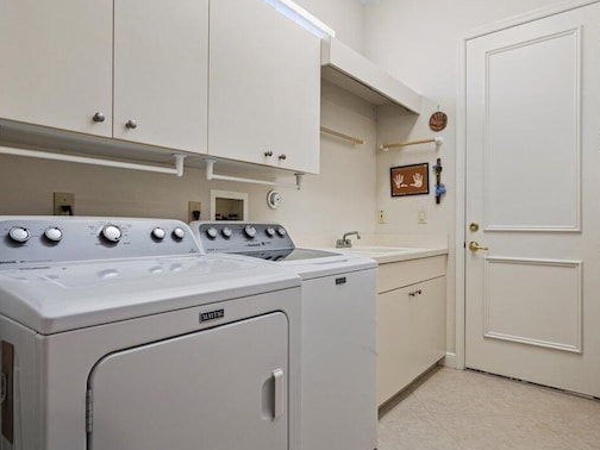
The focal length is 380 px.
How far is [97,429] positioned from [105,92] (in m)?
0.99

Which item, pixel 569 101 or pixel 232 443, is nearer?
pixel 232 443

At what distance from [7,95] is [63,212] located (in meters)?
0.52

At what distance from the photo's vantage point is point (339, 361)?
5.02 feet

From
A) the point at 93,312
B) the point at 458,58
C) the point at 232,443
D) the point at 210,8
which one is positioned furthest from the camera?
the point at 458,58

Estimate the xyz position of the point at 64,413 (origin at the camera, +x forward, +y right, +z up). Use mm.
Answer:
(712, -442, -355)

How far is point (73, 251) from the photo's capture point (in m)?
1.23

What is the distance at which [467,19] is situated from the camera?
9.09 feet

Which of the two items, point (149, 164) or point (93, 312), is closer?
point (93, 312)

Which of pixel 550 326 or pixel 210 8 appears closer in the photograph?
pixel 210 8

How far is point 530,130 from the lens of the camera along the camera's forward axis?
2.48m

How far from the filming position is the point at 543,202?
7.99 ft

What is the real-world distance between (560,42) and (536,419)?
2.28 meters

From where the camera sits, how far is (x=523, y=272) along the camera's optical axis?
2508 mm

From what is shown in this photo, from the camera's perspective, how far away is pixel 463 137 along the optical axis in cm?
275

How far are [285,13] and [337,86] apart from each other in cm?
81

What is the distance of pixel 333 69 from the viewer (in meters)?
2.26

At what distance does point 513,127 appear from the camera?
8.37ft

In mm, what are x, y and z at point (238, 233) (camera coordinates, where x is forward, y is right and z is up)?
(1865, -302, -44)

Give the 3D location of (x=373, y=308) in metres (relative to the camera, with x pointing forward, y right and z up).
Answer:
(1.73, 0.34, -0.39)

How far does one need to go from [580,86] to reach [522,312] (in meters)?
1.47

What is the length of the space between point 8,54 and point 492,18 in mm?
2872

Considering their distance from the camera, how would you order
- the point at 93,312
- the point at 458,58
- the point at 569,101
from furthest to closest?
the point at 458,58 > the point at 569,101 > the point at 93,312
